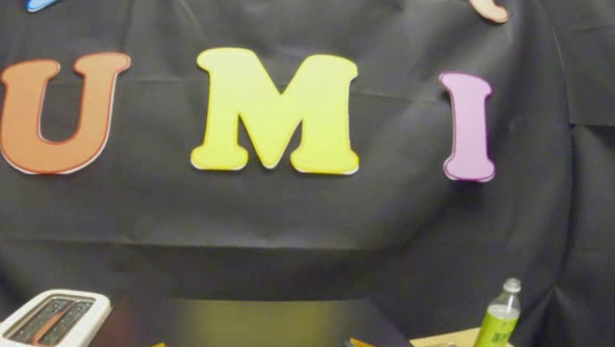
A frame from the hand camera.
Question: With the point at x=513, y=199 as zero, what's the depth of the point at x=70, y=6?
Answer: -20.9 cm

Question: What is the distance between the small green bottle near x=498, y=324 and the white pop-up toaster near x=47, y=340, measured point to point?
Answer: 61.4 cm

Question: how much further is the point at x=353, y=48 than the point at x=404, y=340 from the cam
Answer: 43.0 cm

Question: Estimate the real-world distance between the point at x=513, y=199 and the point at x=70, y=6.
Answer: 122.1 cm

